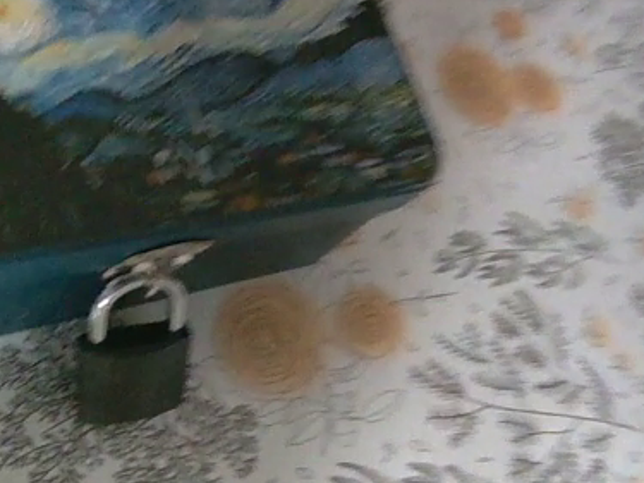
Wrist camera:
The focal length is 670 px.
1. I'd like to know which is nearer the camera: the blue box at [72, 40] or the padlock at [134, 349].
The blue box.
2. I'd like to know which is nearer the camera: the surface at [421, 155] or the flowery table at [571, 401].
The surface at [421, 155].
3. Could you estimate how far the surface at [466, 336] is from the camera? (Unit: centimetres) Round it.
27 cm.
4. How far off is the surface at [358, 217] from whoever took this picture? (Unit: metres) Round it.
0.20 m.
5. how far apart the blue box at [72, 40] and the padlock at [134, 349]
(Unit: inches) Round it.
3 in.
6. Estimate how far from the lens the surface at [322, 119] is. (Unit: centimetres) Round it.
18 cm.
